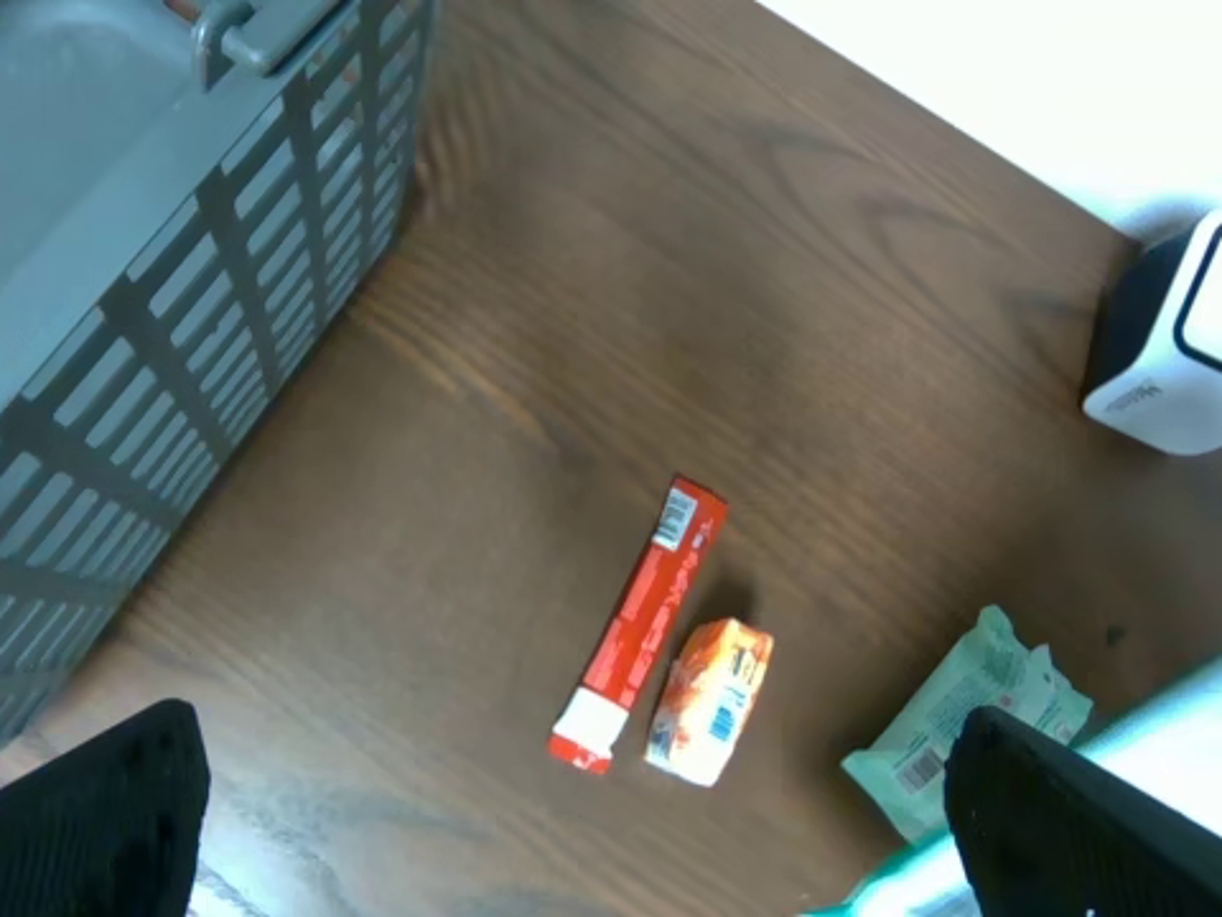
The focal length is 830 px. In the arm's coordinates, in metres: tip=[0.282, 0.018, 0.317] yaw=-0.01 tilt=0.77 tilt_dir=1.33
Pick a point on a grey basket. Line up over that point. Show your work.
Grey basket: at (14, 482)
Where the gripper would land: (436, 712)
Offset right in the image ≈ -0.120 m
Offset up in the image ≈ 0.059 m
Image right, in the arm's axes = (cos(yaw), sin(yaw)) = (cos(-0.01), sin(-0.01)) = (1.000, -0.010)
Image up, in the arm's axes = (-sin(yaw), cos(yaw)) = (0.010, 1.000)
Move = offset right × image right + offset up × image up = -0.120 × (1.000, -0.010) + 0.059 × (0.010, 1.000) = (-0.119, 0.060) m
New position = tip + move = (0.282, 0.018) + (-0.119, 0.060) = (0.163, 0.078) m
Length of the move = √((-0.119)² + 0.060²) = 0.133 m
Lined up before moving (within 0.02 m)? 0.133 ≥ 0.02, so no
